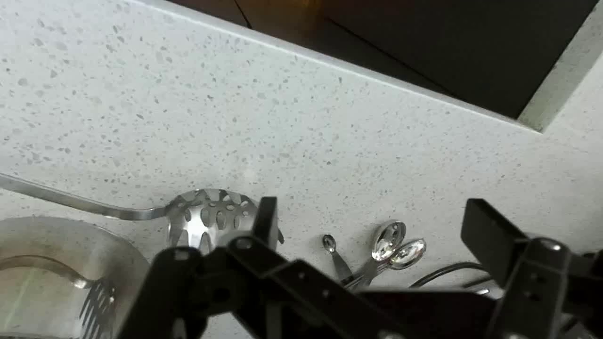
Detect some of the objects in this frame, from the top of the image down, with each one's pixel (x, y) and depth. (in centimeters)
- metal slotted spoon: [205, 215]; 26.4 cm
- silver measuring spoon: [388, 238]; 35.6 cm
- silver measuring spoon: [412, 252]; 37.9 cm
- black cable: [439, 272]; 42.3 cm
- silver measuring spoon: [344, 273]; 37.1 cm
- clear glass bowl: [60, 278]; 21.3 cm

